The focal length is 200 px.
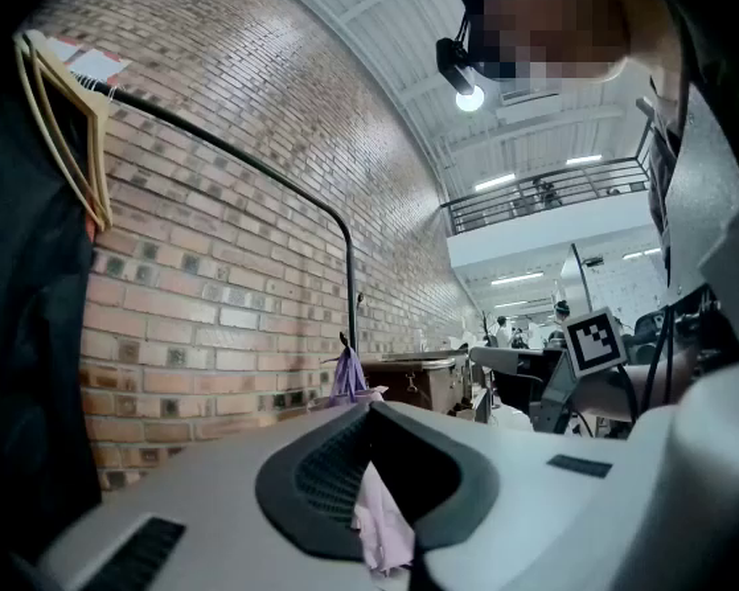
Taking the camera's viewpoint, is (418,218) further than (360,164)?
Yes

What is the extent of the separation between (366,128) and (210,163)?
5.684 ft

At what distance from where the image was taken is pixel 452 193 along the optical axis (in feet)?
17.14

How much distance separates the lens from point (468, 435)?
65 millimetres

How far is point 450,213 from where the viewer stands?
432.2cm

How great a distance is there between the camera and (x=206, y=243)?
47.6 centimetres

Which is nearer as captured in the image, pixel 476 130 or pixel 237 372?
pixel 237 372

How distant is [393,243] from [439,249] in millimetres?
1859

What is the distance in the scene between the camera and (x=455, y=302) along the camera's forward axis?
3.49m

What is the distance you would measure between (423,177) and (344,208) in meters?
3.15

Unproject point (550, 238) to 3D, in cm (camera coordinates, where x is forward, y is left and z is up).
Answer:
(302.7, -352.0, 115.2)

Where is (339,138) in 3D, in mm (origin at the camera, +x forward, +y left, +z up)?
(1183, 213, 1094)

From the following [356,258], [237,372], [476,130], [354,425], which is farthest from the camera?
[476,130]

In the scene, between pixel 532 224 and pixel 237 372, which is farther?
pixel 532 224

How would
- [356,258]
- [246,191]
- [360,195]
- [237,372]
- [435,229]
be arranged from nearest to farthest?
[237,372] < [246,191] < [356,258] < [360,195] < [435,229]

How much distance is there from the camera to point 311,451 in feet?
0.20

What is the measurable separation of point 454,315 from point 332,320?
2820 mm

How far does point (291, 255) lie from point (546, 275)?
5862 mm

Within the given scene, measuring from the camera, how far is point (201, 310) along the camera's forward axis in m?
0.44

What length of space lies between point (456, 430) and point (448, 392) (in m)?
0.68

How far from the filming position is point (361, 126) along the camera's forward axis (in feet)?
5.09

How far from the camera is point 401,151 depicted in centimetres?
252.5

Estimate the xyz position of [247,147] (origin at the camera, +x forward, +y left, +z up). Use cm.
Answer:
(61.3, 47.4, 58.3)
